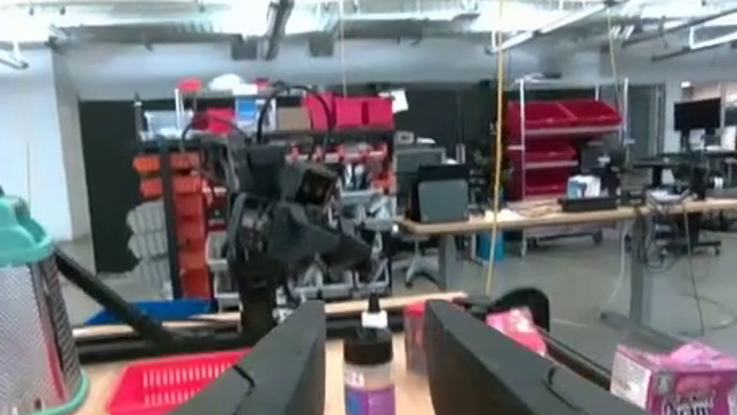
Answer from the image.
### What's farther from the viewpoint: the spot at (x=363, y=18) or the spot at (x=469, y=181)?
The spot at (x=363, y=18).

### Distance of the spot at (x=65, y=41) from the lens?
463 cm.

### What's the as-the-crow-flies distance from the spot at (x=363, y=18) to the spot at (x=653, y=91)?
278 cm.

